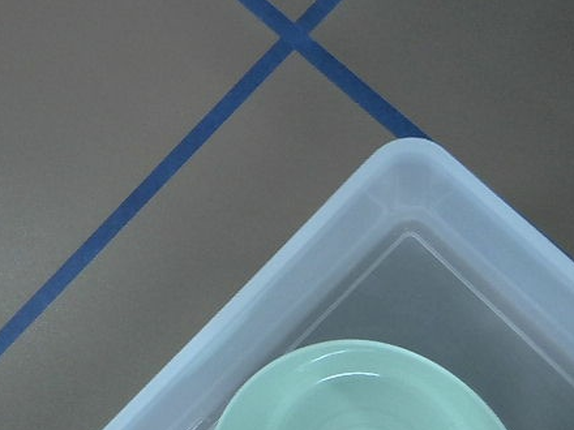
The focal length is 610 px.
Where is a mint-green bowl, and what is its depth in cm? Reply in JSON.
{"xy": [332, 405], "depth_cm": 25.8}
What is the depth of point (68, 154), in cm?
32.7
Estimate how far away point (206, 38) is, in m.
0.321
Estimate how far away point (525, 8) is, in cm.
28.2
